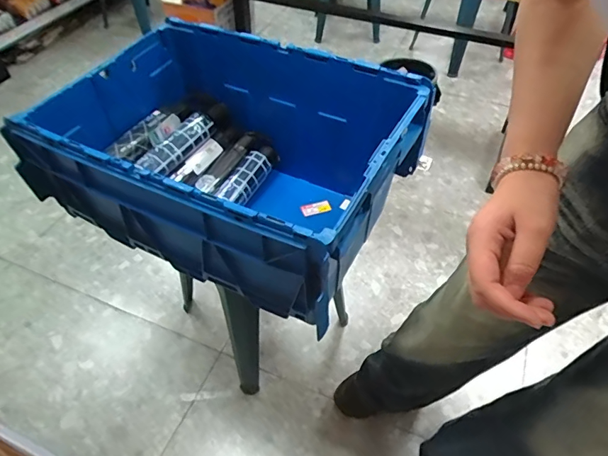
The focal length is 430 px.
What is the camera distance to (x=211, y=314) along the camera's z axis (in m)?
1.254

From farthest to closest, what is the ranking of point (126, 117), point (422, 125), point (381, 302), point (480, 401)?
point (381, 302)
point (480, 401)
point (126, 117)
point (422, 125)

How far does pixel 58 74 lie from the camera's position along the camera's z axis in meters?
2.059

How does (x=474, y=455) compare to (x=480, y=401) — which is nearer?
(x=474, y=455)

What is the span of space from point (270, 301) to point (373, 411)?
1.997ft

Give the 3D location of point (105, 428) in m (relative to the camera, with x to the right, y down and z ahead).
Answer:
(-0.478, 0.482, 1.032)

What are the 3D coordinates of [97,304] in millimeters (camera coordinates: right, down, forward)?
(-599, 223, 1242)

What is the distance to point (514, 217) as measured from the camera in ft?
1.059

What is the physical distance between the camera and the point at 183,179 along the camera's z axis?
0.889 metres

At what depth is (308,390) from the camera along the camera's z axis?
1135mm

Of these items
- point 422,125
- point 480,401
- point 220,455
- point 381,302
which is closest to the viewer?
point 422,125

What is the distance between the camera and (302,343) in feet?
3.971

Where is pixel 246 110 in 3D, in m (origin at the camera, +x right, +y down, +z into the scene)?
(-0.129, -0.268, 0.973)

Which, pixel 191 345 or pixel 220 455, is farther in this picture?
pixel 191 345

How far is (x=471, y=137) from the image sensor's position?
6.197 feet

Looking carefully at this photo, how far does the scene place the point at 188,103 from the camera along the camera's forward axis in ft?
3.155

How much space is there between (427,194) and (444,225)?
0.172m

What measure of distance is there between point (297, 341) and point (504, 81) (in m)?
1.770

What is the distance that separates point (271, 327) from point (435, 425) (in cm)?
49.9

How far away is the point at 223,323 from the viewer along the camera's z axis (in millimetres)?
1247

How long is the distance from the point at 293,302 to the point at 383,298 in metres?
0.755

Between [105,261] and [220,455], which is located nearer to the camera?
[220,455]

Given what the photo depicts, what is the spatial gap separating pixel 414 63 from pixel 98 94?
1262mm
